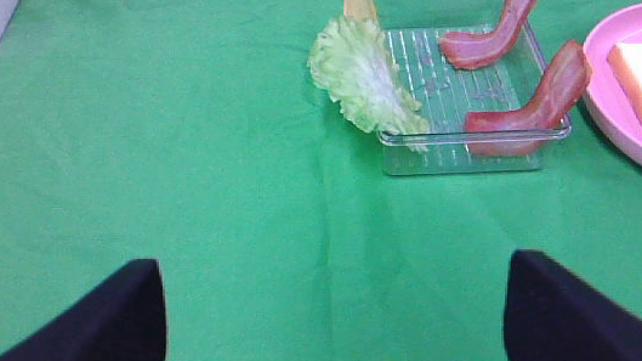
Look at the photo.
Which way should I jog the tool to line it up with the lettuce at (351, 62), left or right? right
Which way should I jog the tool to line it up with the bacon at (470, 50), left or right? right
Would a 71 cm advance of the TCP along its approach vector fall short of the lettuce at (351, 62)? No
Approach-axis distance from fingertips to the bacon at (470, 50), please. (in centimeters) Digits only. 42.3
